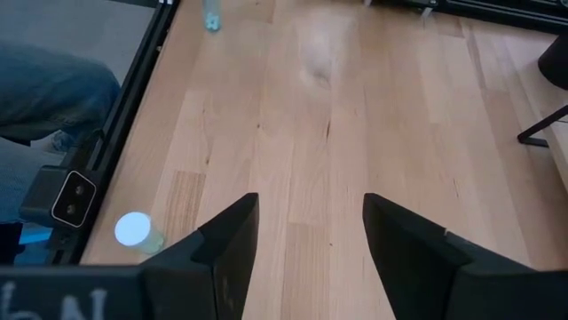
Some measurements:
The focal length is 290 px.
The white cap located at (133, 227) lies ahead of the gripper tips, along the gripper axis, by 9.9 cm.
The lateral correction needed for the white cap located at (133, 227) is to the left.
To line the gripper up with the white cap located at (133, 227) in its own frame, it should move 13.1 cm left and 7.7 cm down.
